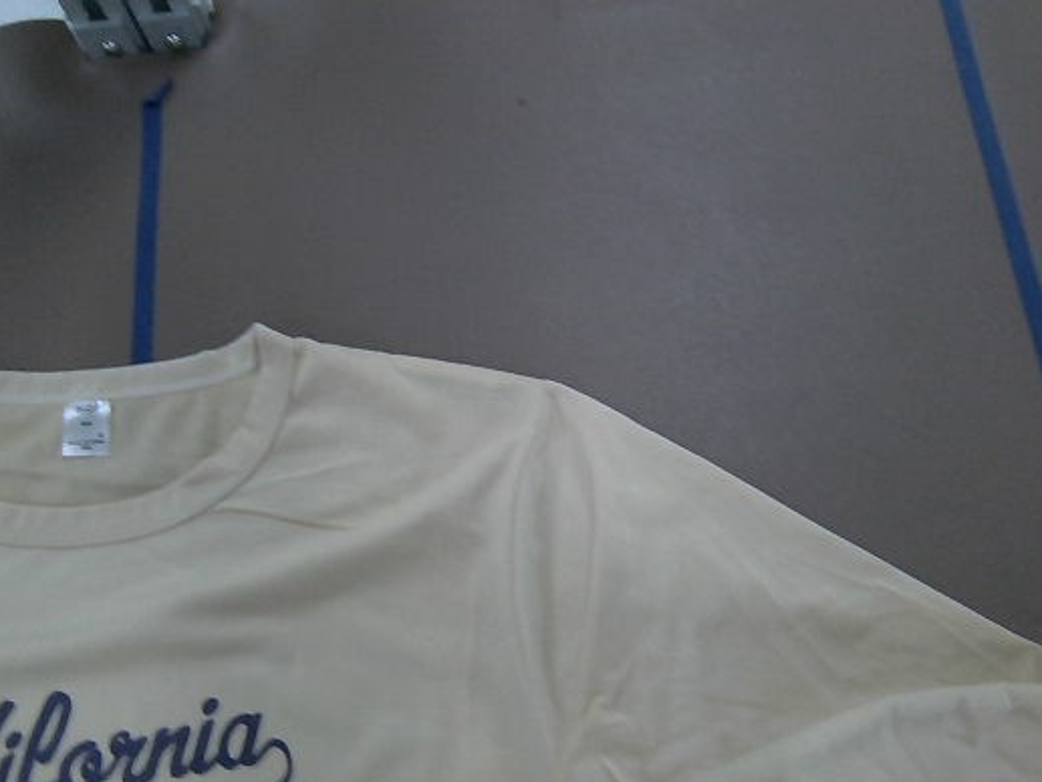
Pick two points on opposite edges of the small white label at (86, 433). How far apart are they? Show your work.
Actual span ≈ 2.6 cm
Edge pixels: (86, 402), (86, 456)
Apparent span = 456 - 402 = 54 px
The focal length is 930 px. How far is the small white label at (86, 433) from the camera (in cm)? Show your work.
Distance from the camera = focal length * actual span / apparent span = 930 * 2.6 / 54 = 44.8 cm
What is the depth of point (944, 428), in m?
0.393
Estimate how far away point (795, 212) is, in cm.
42.9
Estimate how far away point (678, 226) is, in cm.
43.1
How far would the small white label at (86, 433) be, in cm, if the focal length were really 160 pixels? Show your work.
Distance from the camera = focal length * actual span / apparent span = 160 * 2.6 / 54 = 7.7 cm
